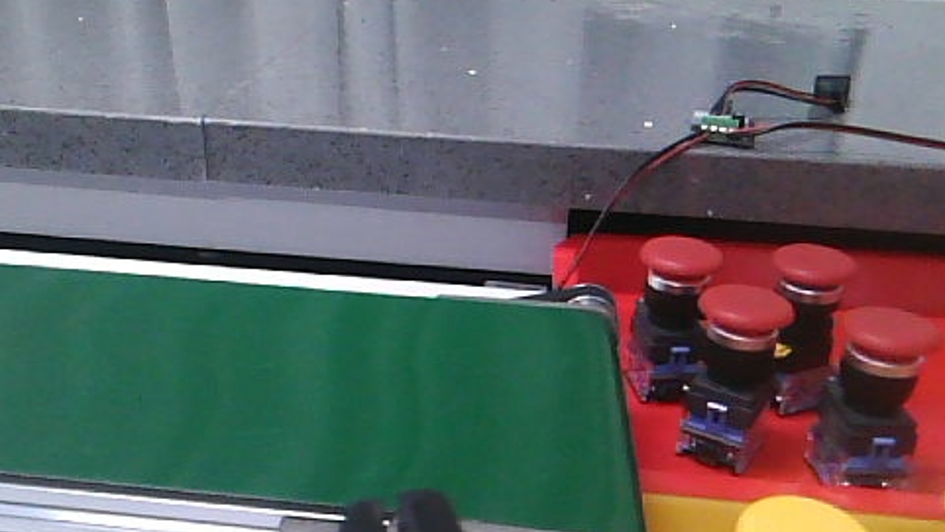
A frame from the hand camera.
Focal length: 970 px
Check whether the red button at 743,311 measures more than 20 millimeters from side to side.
Yes
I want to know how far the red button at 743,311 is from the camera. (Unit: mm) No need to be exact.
Roughly 401 millimeters
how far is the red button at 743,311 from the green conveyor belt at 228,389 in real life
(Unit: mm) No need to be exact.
Roughly 212 millimeters
